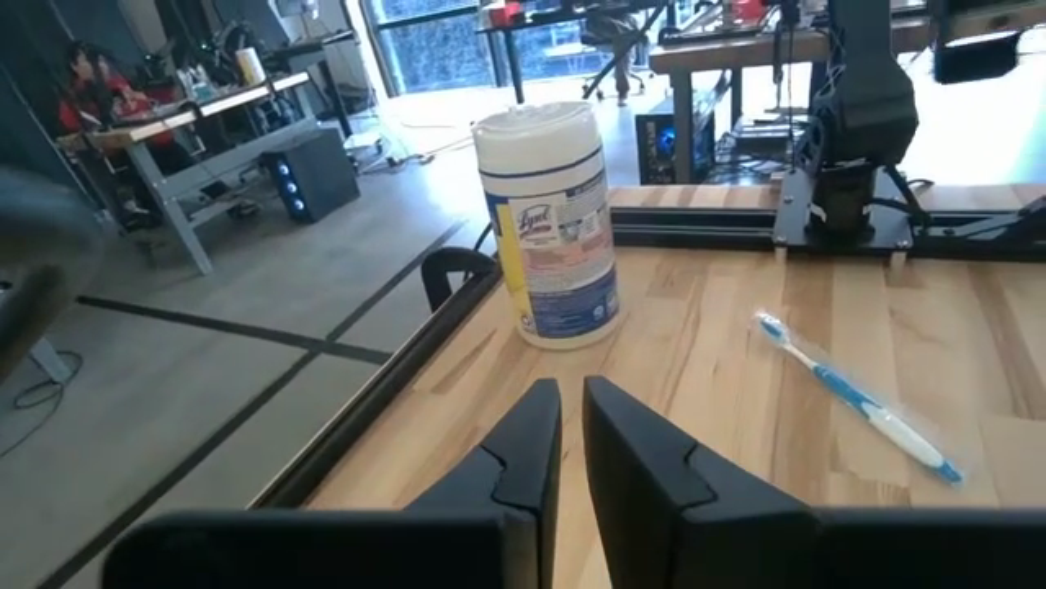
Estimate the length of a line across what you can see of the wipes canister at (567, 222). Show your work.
Real size ≈ 9.8 cm
Opposite edges: (497, 234), (609, 215)
Apparent size = √((609 - 497)² + (234 - 215)²) = 114 px
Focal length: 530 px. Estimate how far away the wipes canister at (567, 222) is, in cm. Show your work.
Depth = focal length × real size / apparent size = 530 × 9.8 / 114 = 45.6 cm
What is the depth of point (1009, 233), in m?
0.48
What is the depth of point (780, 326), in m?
0.46
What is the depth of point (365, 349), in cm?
211.7
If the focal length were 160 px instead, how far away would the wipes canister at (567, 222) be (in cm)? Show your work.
Depth = focal length × real size / apparent size = 160 × 9.8 / 114 = 13.8 cm
